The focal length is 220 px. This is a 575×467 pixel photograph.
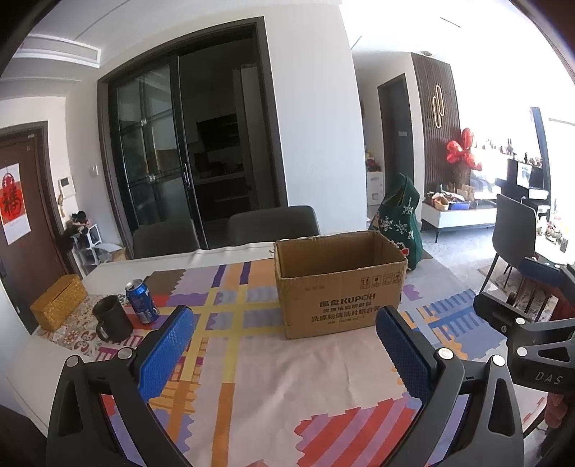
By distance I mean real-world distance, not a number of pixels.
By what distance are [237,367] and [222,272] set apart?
35.9 cm

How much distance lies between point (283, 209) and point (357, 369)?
0.67 m

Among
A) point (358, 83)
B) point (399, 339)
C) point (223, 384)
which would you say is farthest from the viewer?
point (358, 83)

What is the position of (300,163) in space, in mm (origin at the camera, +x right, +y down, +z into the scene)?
(107, -544, 1411)

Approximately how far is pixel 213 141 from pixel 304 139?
243.4 centimetres

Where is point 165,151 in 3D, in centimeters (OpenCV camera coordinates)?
(-93.2, -72.6, 143.4)

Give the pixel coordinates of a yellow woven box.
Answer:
(59,302)

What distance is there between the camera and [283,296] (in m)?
0.34

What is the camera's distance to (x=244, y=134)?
1.53 m

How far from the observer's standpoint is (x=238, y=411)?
260 millimetres

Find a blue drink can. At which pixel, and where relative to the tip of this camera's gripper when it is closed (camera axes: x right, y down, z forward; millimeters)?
(142, 301), offset (-333, 98, 297)

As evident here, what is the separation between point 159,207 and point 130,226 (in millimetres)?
379

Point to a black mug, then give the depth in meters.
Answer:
(112, 318), 0.373 meters

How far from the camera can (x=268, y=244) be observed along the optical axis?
821 mm

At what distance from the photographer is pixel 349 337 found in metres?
0.38

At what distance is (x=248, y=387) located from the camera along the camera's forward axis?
0.994 ft

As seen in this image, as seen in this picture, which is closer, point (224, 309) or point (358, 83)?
point (224, 309)

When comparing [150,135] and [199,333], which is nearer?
[199,333]

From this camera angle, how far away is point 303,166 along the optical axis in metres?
1.42

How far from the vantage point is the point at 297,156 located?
138.9 centimetres

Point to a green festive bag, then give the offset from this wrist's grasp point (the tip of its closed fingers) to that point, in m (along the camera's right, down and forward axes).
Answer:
[399,219], offset (0.291, -0.097, 0.375)

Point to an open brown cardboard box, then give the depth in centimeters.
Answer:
(338, 284), 33.7 centimeters
